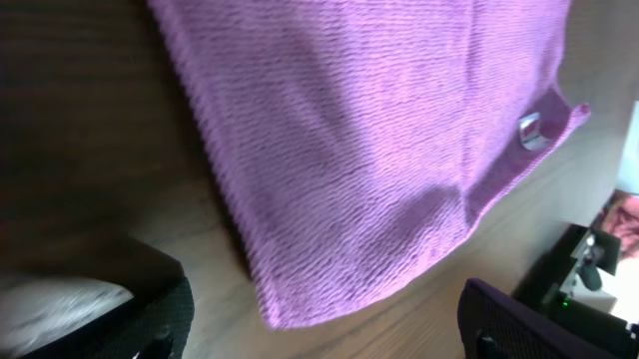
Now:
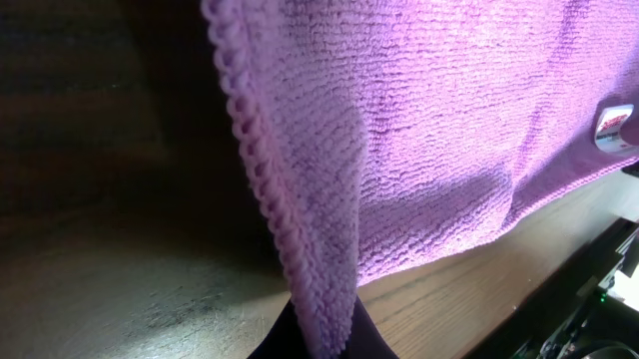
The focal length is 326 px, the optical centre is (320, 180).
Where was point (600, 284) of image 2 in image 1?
[562, 289]
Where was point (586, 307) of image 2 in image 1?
[551, 314]
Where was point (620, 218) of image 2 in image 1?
[572, 225]
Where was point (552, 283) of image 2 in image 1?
[519, 296]
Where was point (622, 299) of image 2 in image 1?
[580, 301]
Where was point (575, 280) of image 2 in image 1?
[538, 290]
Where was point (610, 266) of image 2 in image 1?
[567, 272]
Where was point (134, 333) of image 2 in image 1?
out of view
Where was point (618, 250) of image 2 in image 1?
[572, 256]
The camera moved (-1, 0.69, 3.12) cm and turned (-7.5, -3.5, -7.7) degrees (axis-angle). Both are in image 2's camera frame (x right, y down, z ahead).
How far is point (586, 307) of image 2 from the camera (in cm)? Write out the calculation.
Same point in image 1: (551, 314)
Lens distortion: small
With the camera's turn undone = (551, 314) rotated by (7.5, 3.5, 7.7) degrees = (552, 301)
Disparity in x = 552 - 586 = -34 px
Pixels from centre = 552 - 320 = 232 px
Depth = (focal length · move right - pixels from centre · move ahead) / disparity = (326 · (-1) - 232 · 3.12) / (-34) = (-326 - 723.84) / (-34) = -1049.84 / (-34) = 30.9 cm
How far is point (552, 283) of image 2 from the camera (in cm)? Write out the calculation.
Same point in image 1: (519, 296)
Lens distortion: small
With the camera's turn undone = (519, 296) rotated by (7.5, 3.5, 7.7) degrees = (523, 280)
Disparity in x = 523 - 552 = -29 px
Pixels from centre = 523 - 320 = 203 px
Depth = (focal length · move right - pixels from centre · move ahead) / disparity = (326 · (-1) - 203 · 3.12) / (-29) = (-326 - 633.36) / (-29) = -959.36 / (-29) = 33.1 cm
